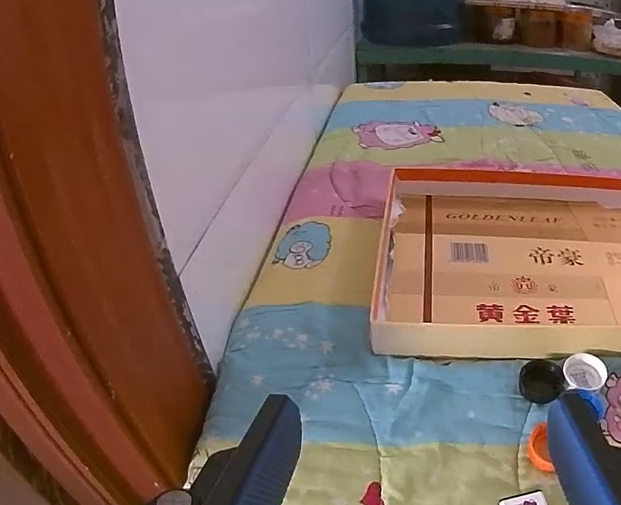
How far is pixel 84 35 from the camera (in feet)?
0.656

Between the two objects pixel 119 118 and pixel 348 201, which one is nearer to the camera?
pixel 119 118

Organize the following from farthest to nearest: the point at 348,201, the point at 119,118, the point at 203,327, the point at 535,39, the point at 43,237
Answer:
the point at 535,39, the point at 348,201, the point at 203,327, the point at 119,118, the point at 43,237

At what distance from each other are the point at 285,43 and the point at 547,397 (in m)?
0.447

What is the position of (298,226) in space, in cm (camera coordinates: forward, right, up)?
(48.9, -1.2, 2.6)

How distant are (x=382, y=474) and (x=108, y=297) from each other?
0.582ft

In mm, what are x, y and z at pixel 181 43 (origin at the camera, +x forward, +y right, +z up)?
(295, -89, 133)

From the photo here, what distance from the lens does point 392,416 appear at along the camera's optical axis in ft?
0.957

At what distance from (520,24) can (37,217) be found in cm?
120.6

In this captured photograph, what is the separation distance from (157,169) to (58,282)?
0.324 feet

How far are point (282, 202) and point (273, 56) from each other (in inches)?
6.03

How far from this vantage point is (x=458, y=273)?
387 millimetres

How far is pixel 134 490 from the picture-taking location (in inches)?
11.82

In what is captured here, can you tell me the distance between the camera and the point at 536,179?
1.523 ft

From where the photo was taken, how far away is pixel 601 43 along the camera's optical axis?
1008mm

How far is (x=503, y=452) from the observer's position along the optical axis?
0.257m

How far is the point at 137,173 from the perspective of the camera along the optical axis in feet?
0.851

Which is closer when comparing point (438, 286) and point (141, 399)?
point (141, 399)

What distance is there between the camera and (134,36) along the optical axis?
241 mm

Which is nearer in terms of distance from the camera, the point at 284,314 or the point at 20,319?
the point at 20,319

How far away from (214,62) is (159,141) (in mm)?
101

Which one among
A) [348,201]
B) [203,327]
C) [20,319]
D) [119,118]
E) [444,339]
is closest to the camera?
[20,319]

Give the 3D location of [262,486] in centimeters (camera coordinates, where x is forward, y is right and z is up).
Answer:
(9.2, -1.1, -4.7)
